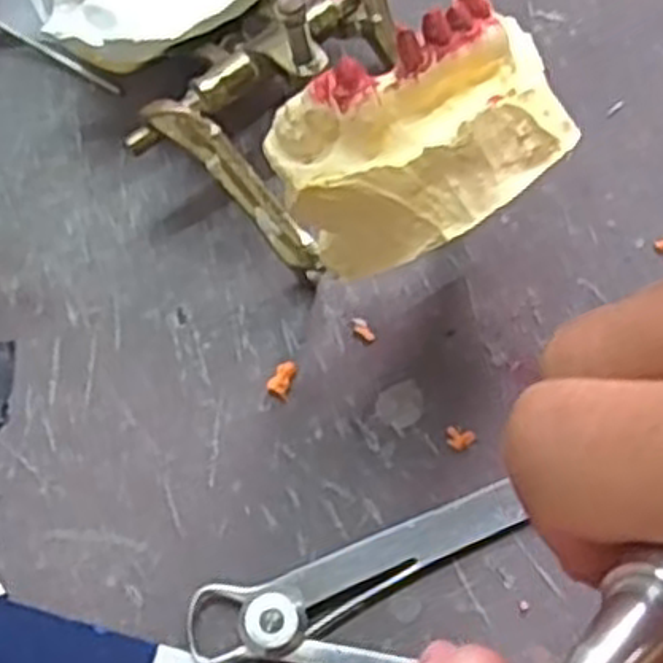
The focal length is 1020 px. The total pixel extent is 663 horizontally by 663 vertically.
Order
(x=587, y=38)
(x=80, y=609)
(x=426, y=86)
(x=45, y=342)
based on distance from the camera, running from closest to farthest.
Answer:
1. (x=426, y=86)
2. (x=80, y=609)
3. (x=45, y=342)
4. (x=587, y=38)

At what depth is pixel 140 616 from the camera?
8.49 inches

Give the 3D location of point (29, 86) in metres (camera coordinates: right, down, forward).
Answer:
(-0.079, -0.065, 0.271)

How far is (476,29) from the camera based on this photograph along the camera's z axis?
17.5 centimetres

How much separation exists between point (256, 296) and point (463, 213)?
0.269 feet

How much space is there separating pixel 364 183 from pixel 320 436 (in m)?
0.073

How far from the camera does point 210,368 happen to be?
237 millimetres

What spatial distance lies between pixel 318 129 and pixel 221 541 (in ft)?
0.308

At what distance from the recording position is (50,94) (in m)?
0.270

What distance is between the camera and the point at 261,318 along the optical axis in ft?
0.791

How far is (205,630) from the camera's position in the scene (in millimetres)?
213

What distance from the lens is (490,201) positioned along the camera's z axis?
171 millimetres

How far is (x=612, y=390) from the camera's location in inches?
5.07

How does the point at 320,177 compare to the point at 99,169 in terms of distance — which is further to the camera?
the point at 99,169

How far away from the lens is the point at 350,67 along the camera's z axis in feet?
0.563

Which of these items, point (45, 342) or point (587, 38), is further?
point (587, 38)

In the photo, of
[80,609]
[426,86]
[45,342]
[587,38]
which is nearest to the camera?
[426,86]

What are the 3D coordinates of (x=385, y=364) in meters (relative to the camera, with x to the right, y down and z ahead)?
(0.013, 0.008, 0.235)

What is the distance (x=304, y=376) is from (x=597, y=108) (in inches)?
4.07

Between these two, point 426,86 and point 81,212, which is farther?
point 81,212

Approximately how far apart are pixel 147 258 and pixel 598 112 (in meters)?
0.120

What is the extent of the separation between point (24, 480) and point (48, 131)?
92 millimetres

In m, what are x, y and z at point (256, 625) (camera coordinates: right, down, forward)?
(-0.015, 0.060, 0.209)
